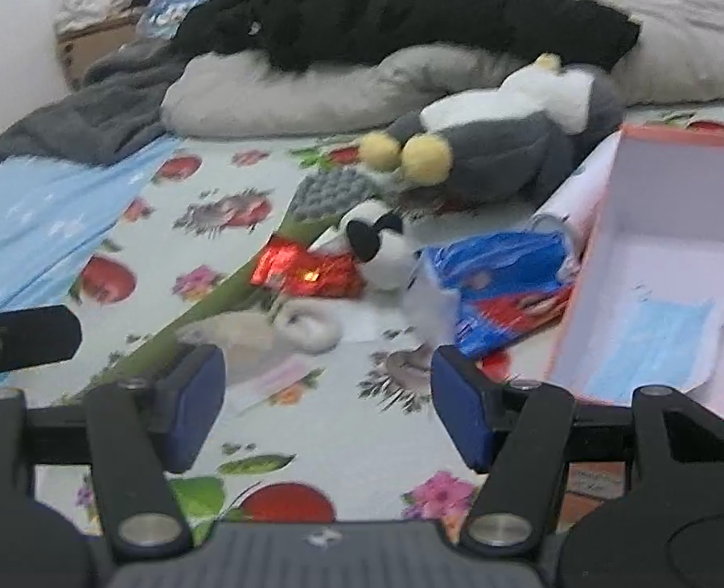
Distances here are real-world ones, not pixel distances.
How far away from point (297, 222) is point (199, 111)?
1.276ft

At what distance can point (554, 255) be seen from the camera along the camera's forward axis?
50.5 cm

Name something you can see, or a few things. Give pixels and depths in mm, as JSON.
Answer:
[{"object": "grey penguin plush", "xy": [495, 145], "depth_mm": 561}, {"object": "blue face mask", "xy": [652, 338], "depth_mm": 450}, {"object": "small white-and-black panda plush", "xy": [379, 241], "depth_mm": 521}]

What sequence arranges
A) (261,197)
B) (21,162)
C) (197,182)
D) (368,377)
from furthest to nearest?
1. (21,162)
2. (197,182)
3. (261,197)
4. (368,377)

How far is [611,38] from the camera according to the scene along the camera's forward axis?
0.68 metres

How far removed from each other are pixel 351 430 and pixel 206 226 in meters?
0.36

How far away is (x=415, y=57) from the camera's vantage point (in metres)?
0.78

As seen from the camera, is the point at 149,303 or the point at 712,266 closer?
the point at 712,266

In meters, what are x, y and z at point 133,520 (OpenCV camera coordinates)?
(-0.027, 0.028, 0.065)

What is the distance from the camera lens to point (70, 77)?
1.83 m

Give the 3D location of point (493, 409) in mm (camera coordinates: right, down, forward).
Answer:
(23, 21, 104)

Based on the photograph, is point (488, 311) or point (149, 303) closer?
point (488, 311)

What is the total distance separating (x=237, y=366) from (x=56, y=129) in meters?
0.72

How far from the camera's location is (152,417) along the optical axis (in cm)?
9.6

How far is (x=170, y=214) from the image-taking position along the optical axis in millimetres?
718

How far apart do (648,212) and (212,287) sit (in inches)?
17.66

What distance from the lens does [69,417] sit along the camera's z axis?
0.09 meters

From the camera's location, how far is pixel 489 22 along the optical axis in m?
0.73
